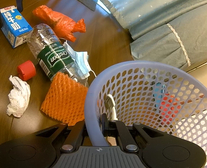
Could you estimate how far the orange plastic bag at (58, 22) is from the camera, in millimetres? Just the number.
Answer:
231
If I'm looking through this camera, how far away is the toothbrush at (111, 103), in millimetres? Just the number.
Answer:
143
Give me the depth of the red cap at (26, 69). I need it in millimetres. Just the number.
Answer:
149
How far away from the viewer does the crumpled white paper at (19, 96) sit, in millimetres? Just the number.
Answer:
124
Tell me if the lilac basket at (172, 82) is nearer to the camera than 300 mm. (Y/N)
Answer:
Y
